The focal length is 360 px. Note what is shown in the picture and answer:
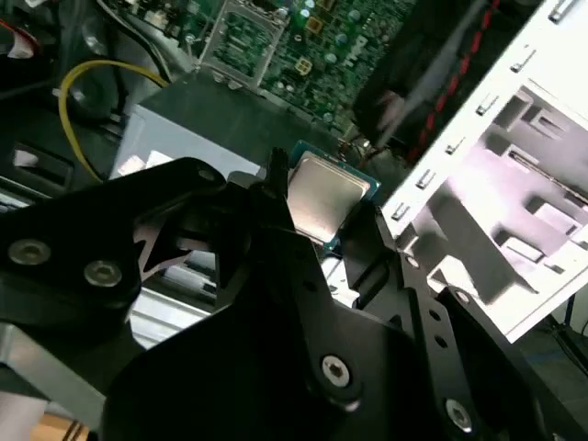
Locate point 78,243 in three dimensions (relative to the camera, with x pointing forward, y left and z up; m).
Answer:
(0.069, 0.041, -0.005)

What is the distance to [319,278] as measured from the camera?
0.084 metres

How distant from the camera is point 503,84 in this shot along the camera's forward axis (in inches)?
6.39

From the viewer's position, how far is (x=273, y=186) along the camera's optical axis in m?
0.119

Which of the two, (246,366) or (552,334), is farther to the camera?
(552,334)

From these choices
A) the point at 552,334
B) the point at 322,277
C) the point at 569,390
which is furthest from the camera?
the point at 569,390

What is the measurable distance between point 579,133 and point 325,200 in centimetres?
33.3

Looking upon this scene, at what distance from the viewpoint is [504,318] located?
0.476m

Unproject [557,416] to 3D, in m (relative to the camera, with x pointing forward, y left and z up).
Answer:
(0.081, -0.060, -0.045)

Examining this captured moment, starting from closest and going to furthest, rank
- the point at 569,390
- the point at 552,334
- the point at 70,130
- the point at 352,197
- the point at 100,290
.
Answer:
the point at 100,290 → the point at 352,197 → the point at 70,130 → the point at 552,334 → the point at 569,390

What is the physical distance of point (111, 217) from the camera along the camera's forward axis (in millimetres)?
78

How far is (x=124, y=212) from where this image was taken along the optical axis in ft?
0.265

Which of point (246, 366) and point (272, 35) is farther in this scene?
point (272, 35)

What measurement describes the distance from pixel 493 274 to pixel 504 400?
0.712 feet

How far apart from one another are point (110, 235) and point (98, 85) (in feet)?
1.021

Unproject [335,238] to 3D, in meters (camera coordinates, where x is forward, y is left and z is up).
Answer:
(0.158, -0.018, -0.009)

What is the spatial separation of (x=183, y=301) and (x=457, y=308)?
17.0 cm

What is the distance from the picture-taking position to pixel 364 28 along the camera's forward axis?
29.1 centimetres

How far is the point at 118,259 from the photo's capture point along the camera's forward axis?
6.9cm

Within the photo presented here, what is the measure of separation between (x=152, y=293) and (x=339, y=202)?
139 mm

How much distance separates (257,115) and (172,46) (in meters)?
0.106

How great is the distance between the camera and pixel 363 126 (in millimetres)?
238
